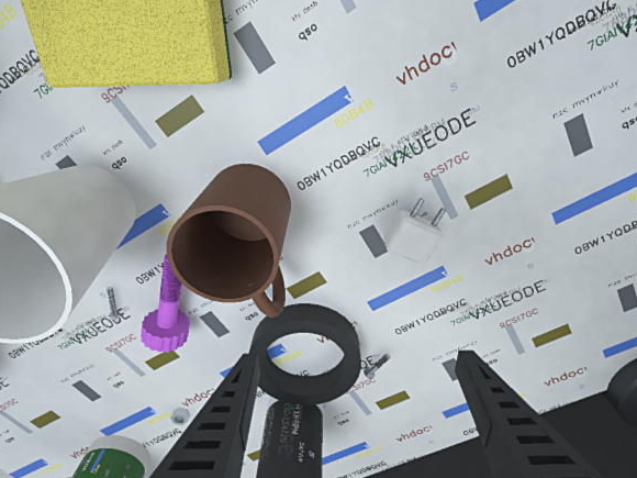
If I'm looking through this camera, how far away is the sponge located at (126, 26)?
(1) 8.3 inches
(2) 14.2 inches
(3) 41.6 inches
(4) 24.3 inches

(1)

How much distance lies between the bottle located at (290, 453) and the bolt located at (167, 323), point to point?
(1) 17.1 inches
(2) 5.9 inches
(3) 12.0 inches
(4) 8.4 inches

(2)

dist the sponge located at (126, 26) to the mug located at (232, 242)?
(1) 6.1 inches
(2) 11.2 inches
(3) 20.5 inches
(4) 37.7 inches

(1)

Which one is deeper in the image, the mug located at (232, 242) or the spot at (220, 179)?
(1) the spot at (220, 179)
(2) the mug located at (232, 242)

(2)

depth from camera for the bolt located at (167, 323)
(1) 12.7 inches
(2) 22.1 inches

(1)

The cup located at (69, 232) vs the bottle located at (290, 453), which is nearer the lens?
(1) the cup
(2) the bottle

(1)

